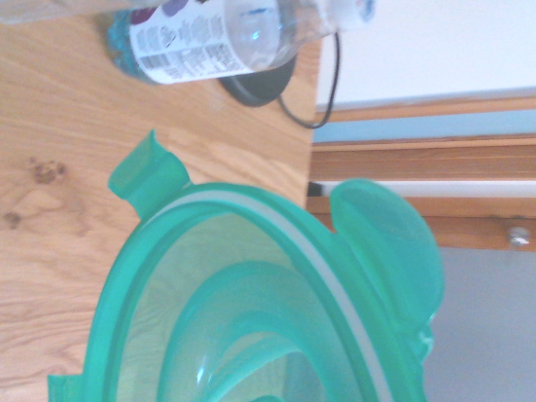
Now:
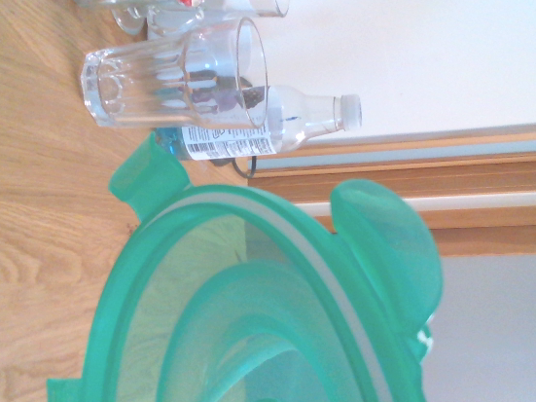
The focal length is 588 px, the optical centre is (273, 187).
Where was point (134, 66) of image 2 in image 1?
out of view
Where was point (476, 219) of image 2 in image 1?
out of view
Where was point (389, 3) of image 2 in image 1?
out of view
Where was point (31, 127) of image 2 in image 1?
out of view
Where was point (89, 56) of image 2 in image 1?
out of view
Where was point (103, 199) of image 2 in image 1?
out of view
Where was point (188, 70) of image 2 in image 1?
out of view
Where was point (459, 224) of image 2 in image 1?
out of view
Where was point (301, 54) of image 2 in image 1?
out of view
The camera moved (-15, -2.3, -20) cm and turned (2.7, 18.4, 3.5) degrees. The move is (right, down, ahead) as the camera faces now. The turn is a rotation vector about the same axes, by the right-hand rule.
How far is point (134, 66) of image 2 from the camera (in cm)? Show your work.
Same point in image 1: out of view, so can't triangulate
Estimated depth ~ 45.4 cm
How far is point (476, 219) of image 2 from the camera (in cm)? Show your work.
Same point in image 1: out of view, so can't triangulate
Estimated depth ~ 186.7 cm
